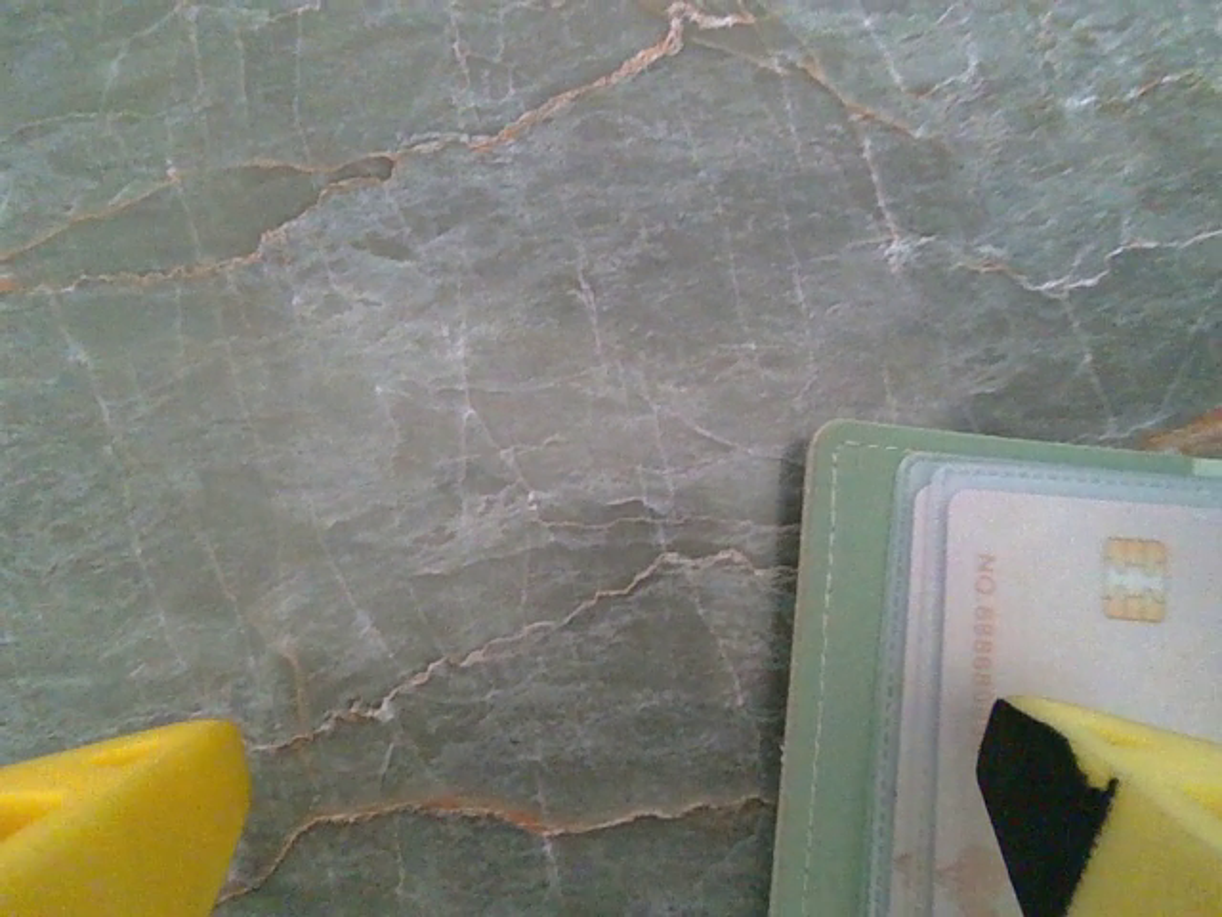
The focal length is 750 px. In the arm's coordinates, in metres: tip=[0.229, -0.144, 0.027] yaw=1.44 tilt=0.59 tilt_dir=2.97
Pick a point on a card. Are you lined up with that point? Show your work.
Card: at (1064, 598)
Where the gripper would land: (609, 708)
Error right in the image ≈ 0.063 m
Error up in the image ≈ 0.016 m
Image right, in the arm's axes = (cos(yaw), sin(yaw)) = (cos(1.44), sin(1.44)) = (0.130, 0.991)
Image up, in the arm's axes = (-sin(yaw), cos(yaw)) = (-0.991, 0.130)
Move = error right × image right + error up × image up = 0.063 × (0.130, 0.991) + 0.016 × (-0.991, 0.130) = (-0.008, 0.065) m
Target = tip + move = (0.229, -0.144) + (-0.008, 0.065) = (0.221, -0.079) m
Length of the move = √((-0.008)² + 0.065²) = 0.065 m
Lined up (within 0.02 m)? 0.065 ≥ 0.02, so no
